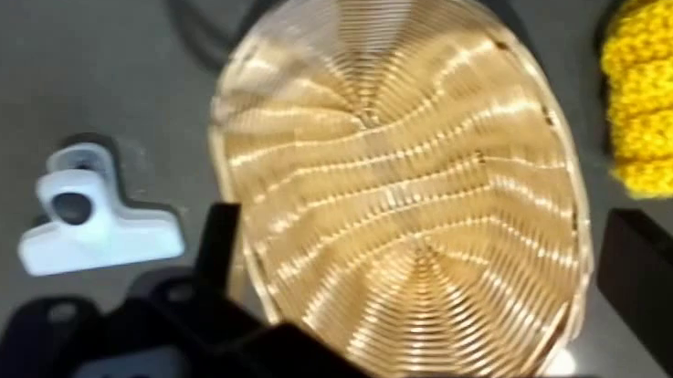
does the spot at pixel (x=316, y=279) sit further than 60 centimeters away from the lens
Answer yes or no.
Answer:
No
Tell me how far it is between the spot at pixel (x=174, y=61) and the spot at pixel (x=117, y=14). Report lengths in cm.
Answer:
~3.8 centimeters
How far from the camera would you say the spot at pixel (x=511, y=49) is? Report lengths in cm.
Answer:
~29.1 centimeters
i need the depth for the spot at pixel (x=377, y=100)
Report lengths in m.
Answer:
~0.349 meters
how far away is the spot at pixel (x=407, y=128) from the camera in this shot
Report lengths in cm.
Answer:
~35.4 centimeters
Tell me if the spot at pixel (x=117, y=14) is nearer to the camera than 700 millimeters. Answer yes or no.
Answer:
Yes
